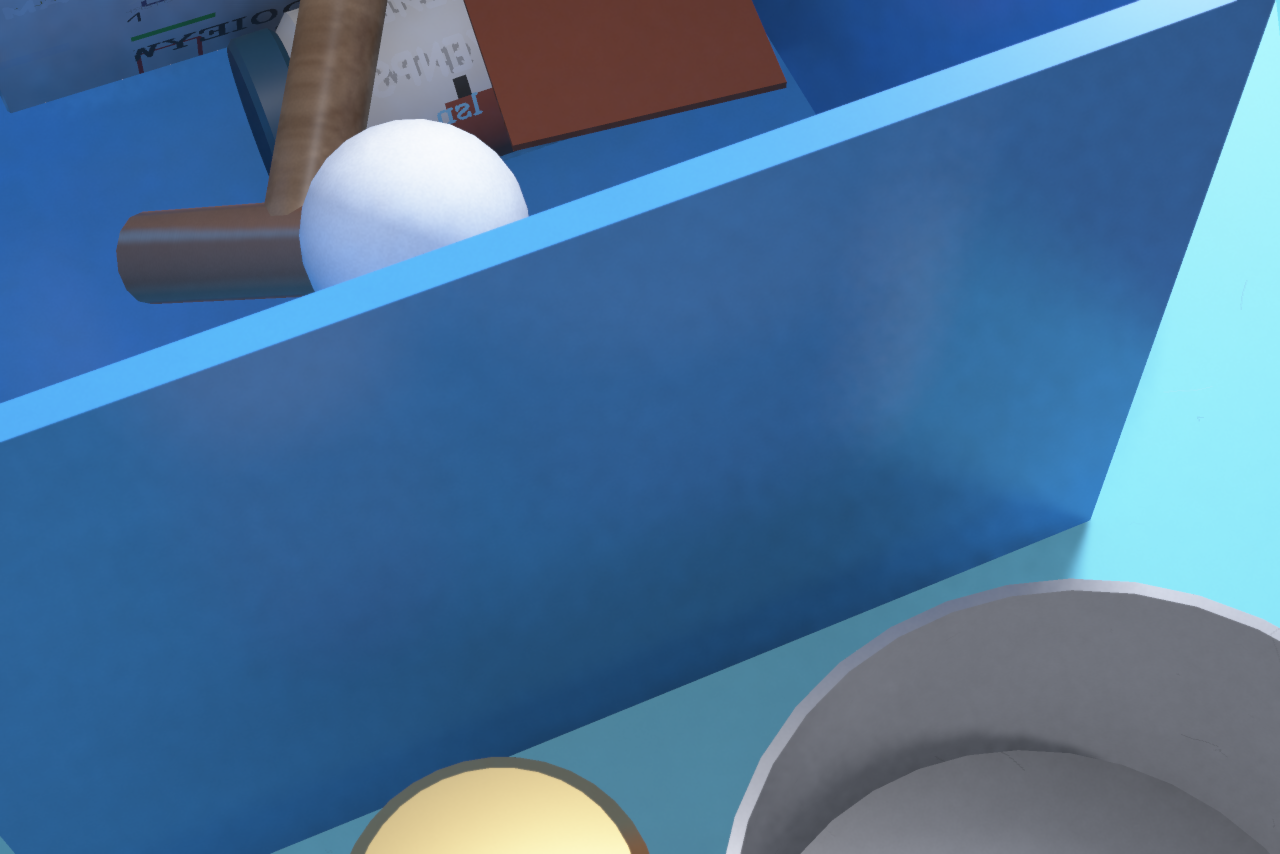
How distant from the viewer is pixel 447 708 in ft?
1.68

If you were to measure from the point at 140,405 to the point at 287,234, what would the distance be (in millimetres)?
203

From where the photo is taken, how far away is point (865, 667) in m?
0.47

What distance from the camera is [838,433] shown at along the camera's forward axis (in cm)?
47.6

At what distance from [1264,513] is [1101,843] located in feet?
0.38

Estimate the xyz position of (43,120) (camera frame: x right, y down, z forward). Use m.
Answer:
(-0.196, -0.101, 0.667)

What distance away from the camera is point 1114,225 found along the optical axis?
44.9 centimetres

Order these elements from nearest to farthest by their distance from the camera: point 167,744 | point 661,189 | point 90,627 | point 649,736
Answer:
1. point 661,189
2. point 90,627
3. point 167,744
4. point 649,736

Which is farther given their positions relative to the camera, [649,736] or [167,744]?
[649,736]

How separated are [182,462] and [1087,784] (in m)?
0.28

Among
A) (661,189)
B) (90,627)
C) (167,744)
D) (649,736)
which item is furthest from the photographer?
(649,736)

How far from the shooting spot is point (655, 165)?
652 mm

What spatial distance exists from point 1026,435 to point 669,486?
109 mm

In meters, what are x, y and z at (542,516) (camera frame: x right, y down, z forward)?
(-0.022, 0.020, 0.450)

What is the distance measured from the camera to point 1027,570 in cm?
57.8

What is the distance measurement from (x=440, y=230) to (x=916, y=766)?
19.3 cm

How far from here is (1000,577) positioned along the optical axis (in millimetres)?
577

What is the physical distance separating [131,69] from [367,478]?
0.885 ft

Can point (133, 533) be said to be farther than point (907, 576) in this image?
No

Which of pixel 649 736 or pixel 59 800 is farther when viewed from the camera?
pixel 649 736

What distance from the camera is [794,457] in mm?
477

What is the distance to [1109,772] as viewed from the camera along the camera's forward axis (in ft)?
1.78

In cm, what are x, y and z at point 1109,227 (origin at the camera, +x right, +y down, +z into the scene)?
(10.4, -4.4, 44.9)
